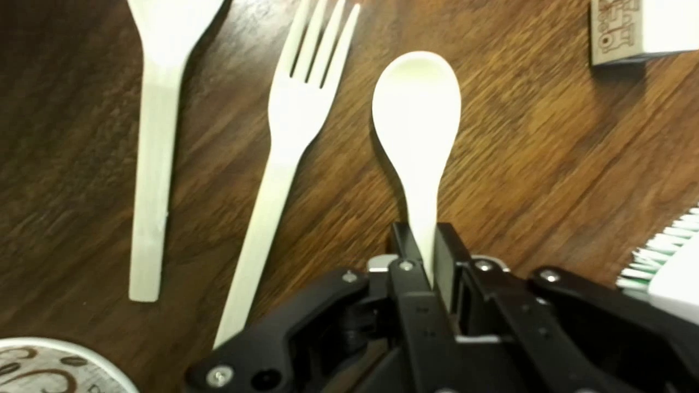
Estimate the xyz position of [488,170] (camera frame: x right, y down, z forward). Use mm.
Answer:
(64, -14, 188)

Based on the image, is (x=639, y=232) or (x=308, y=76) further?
(x=639, y=232)

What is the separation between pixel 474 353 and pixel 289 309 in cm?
4.6

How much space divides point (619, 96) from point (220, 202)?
198mm

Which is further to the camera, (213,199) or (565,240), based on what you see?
(565,240)

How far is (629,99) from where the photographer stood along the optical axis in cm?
20.2

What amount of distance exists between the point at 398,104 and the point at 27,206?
0.15m

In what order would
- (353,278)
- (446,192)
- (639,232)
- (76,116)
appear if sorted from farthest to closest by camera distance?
(639,232)
(446,192)
(76,116)
(353,278)

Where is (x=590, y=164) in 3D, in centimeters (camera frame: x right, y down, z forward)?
(11.9, -1.8, 20.1)

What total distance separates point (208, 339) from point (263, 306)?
0.085ft

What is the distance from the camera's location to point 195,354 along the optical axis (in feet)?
0.55

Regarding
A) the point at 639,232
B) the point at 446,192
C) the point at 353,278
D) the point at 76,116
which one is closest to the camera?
the point at 353,278

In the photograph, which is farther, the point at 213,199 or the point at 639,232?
the point at 639,232

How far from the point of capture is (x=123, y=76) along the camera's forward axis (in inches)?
5.88

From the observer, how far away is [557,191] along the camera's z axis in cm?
19.9

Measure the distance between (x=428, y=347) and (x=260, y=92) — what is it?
119 millimetres

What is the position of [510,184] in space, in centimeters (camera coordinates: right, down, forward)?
(7.6, -0.7, 19.2)

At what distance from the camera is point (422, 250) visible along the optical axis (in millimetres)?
166

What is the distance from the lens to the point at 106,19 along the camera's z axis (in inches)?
5.75

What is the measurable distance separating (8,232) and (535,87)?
0.23m

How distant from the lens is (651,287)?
0.20 meters

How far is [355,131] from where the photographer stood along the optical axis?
0.562 ft

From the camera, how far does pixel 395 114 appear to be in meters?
0.17
